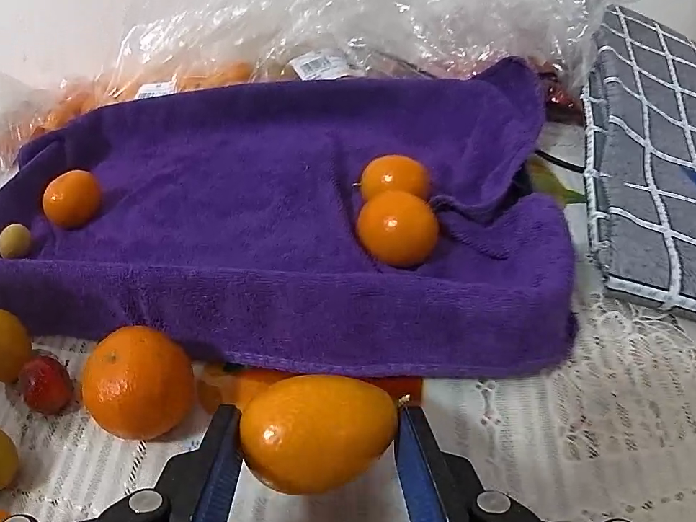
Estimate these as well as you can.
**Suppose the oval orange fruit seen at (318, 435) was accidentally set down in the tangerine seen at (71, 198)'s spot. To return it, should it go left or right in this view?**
right

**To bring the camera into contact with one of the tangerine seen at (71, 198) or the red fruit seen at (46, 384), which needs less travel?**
the red fruit

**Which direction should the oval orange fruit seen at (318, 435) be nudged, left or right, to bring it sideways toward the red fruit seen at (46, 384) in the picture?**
left

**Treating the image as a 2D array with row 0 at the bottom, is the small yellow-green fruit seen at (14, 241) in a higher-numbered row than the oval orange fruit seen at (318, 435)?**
yes

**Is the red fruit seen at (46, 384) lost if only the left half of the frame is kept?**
no

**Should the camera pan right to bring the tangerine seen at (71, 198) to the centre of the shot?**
no

